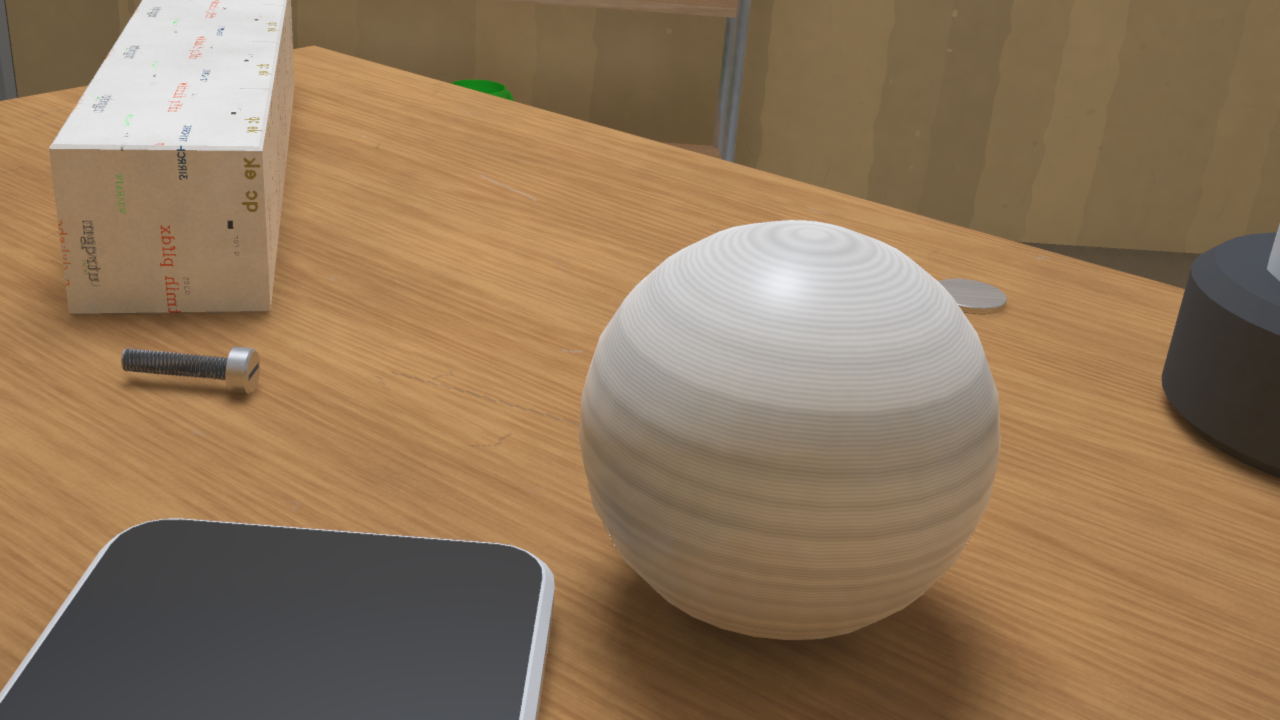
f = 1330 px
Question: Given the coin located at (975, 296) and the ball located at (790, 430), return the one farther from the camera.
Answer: coin

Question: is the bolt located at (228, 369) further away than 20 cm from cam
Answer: yes

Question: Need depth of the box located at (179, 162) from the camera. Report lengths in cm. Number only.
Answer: 29.2

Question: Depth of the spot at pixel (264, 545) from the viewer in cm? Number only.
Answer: 21.3

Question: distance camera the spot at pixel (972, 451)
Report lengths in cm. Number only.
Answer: 18.8

